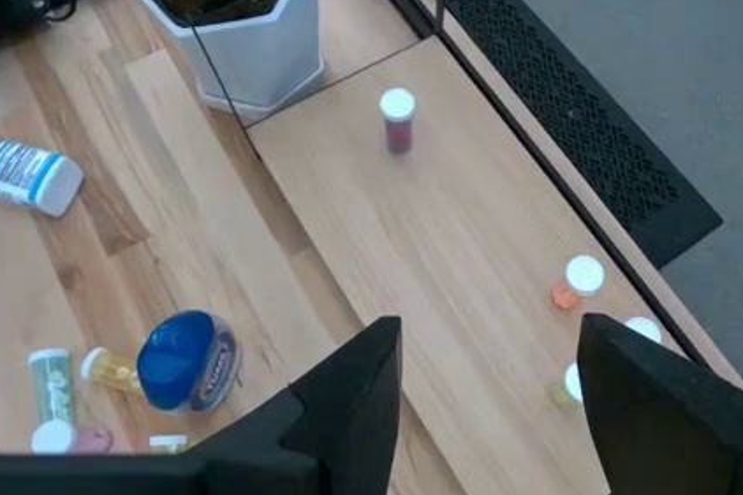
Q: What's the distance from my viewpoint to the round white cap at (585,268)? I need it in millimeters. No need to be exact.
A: 390 mm
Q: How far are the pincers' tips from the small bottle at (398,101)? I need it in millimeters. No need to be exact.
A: 353 mm
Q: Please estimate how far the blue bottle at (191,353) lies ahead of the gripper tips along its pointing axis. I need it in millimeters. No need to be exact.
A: 240 mm
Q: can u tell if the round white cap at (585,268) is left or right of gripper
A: right
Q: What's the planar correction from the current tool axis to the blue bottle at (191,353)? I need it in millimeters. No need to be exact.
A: left: 178 mm, down: 151 mm
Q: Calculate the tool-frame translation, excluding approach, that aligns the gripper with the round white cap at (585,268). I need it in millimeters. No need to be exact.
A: right: 92 mm, down: 98 mm
